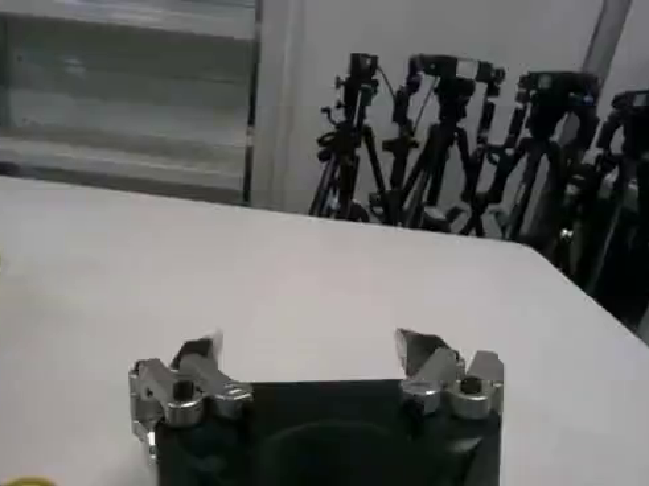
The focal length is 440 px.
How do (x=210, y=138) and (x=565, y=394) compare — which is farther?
(x=210, y=138)

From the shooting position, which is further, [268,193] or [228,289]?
[268,193]

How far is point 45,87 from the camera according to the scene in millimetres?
1409

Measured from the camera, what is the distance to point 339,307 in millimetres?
422

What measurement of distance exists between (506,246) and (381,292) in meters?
0.299

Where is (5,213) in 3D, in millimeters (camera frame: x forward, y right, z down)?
(532, -405, -38)

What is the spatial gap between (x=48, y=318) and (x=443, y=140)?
44.09 inches

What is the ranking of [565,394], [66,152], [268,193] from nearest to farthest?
[565,394]
[66,152]
[268,193]

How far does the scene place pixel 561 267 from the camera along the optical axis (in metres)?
1.214

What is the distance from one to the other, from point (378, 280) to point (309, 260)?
8.4 centimetres

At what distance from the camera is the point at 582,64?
5.208 feet

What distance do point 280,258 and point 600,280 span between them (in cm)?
114.2

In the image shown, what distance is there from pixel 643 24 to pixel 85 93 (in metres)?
1.882

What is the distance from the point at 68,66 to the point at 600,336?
1.606 metres

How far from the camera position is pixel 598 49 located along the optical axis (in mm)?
1551

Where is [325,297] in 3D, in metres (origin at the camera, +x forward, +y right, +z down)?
(0.436, 0.001, 0.055)

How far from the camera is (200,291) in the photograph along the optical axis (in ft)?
1.363

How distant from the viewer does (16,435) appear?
0.231 metres

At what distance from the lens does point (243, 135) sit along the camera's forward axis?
1443mm

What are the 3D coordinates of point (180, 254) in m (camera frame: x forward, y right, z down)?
(0.489, -0.164, 0.013)

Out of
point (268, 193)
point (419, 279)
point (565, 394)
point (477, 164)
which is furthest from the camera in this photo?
point (268, 193)

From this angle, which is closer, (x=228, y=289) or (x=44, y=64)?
(x=228, y=289)

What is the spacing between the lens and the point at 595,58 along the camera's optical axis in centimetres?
156.1
